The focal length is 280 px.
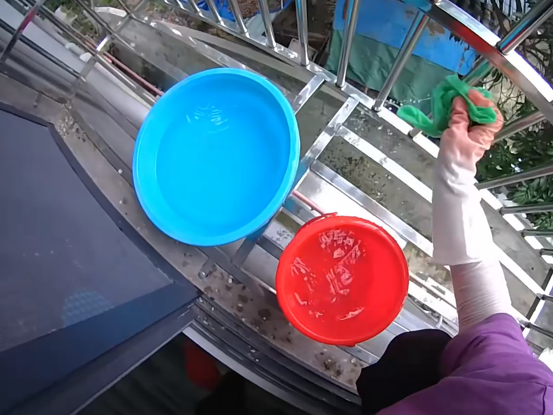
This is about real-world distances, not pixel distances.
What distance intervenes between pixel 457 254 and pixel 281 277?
24.9 centimetres

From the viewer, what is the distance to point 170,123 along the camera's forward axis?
0.508 meters

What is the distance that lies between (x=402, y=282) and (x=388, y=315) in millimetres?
57

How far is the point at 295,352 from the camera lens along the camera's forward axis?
1.786 feet

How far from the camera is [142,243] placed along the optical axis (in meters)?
0.574

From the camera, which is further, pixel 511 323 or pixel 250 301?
pixel 250 301

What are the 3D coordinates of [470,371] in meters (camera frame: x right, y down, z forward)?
(0.159, 0.145, 0.160)

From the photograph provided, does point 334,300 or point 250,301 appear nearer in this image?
point 334,300

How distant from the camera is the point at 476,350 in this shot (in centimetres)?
18.2

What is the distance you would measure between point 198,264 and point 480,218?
54.4cm

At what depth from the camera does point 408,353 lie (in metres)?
0.283

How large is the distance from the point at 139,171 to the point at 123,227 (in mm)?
147

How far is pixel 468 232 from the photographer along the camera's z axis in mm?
265

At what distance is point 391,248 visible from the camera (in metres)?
0.394

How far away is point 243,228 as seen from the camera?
477 millimetres

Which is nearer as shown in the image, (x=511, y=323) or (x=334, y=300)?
(x=511, y=323)

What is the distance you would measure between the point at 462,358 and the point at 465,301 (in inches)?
4.11

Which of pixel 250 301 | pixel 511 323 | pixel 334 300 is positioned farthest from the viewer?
pixel 250 301

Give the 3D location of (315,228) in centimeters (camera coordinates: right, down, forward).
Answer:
(5.8, 3.2, 40.7)

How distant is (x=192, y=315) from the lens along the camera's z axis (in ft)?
1.804

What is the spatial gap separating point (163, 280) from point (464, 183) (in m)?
0.539

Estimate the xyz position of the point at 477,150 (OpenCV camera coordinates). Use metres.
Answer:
(0.237, -0.069, 0.258)

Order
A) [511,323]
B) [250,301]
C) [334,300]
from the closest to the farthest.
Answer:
[511,323] < [334,300] < [250,301]
